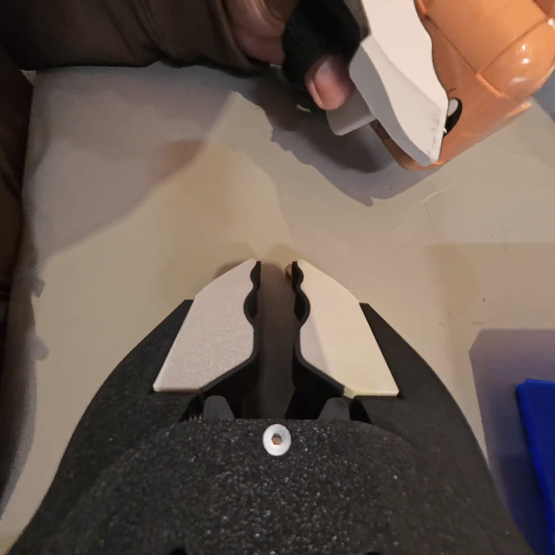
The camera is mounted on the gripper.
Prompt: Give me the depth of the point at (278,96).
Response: 190 millimetres

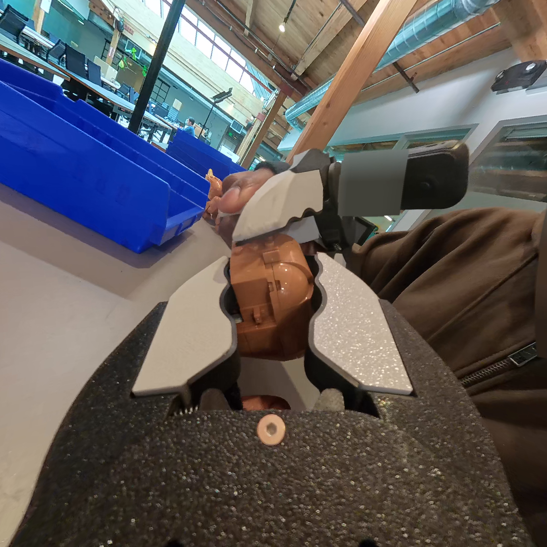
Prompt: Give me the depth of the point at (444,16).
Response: 1663 millimetres

